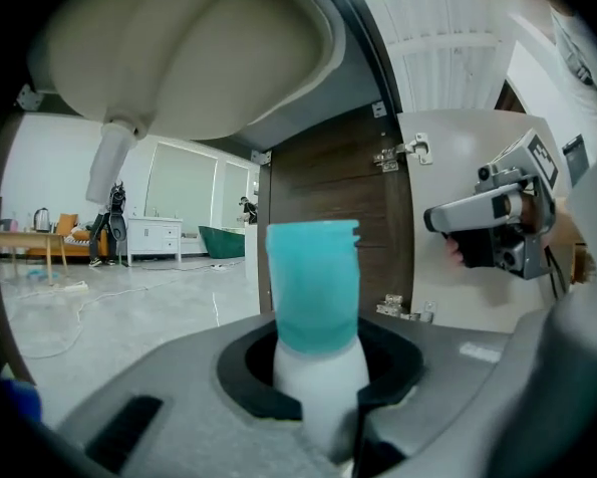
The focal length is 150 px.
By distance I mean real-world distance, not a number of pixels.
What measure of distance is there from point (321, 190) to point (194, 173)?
4.241 metres

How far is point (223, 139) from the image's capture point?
39.0cm

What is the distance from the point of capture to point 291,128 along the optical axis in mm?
383

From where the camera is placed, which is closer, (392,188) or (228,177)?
(392,188)

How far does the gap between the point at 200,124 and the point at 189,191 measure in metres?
4.046

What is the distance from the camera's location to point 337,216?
0.329 meters

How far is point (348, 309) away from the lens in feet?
0.205

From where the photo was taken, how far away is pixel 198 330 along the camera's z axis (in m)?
0.625

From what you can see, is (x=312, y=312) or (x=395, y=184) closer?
(x=312, y=312)

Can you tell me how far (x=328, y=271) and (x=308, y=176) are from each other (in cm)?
36.7

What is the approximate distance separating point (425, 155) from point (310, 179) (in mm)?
265

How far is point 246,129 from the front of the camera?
0.382 metres

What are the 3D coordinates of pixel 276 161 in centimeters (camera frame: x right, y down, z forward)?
(-7.6, -25.6, 46.6)

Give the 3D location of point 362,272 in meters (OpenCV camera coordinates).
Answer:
(0.132, 0.070, 0.293)

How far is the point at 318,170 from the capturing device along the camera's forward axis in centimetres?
35.9

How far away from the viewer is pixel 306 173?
0.385 metres

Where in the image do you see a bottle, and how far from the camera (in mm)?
[313, 291], 60 mm

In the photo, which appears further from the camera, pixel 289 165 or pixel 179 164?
pixel 179 164
